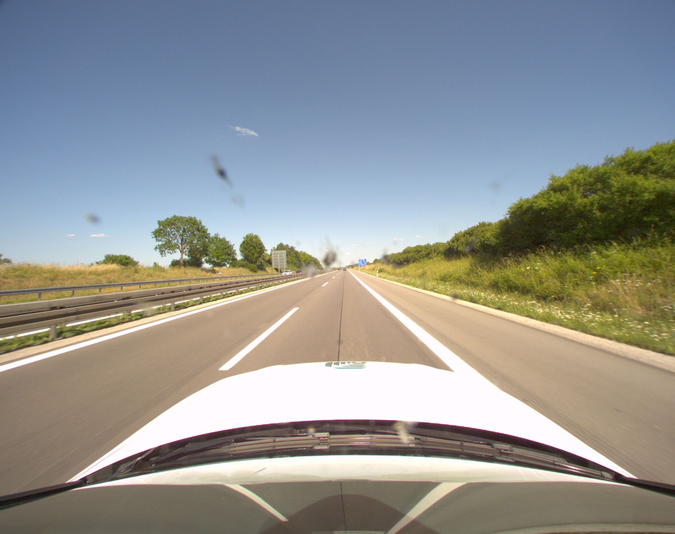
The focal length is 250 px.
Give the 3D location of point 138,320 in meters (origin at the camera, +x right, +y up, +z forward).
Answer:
(-6.46, -1.72, 8.01)

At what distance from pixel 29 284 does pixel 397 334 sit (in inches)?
1098

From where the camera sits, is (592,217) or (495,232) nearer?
(592,217)

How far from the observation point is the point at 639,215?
9248 millimetres

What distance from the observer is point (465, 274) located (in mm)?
17388

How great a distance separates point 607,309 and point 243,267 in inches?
2978

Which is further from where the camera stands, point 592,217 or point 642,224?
point 592,217

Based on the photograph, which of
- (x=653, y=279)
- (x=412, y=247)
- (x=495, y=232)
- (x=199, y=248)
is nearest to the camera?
(x=653, y=279)

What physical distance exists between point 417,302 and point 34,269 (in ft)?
101

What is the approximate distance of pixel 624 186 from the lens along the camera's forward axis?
30.9ft

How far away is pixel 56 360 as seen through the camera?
14.1ft

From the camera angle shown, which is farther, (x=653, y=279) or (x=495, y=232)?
(x=495, y=232)

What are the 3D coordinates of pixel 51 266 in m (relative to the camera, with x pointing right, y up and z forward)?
(-25.59, -0.12, 22.23)

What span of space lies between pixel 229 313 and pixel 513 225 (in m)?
15.1

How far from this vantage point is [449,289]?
16174 mm

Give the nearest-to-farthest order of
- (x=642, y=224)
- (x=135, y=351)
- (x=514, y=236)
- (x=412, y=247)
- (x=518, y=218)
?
(x=135, y=351)
(x=642, y=224)
(x=518, y=218)
(x=514, y=236)
(x=412, y=247)

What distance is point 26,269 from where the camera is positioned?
2076cm

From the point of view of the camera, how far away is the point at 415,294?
1389 cm

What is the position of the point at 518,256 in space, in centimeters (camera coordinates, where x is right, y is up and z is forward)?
(1083, 53, 1554)

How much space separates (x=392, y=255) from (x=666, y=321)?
54.1 m

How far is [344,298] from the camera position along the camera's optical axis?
12.4m

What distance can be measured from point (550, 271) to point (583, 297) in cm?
211

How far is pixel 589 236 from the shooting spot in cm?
1080
